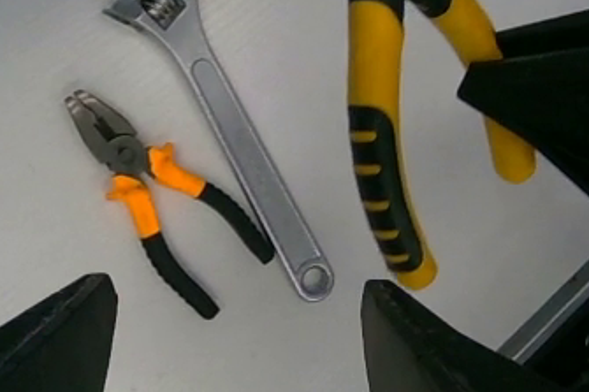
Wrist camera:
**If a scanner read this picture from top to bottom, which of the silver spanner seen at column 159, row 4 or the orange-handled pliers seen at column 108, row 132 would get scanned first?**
the silver spanner

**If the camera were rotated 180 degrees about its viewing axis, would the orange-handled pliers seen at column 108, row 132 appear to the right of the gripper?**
yes

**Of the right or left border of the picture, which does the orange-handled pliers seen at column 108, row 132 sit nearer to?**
left

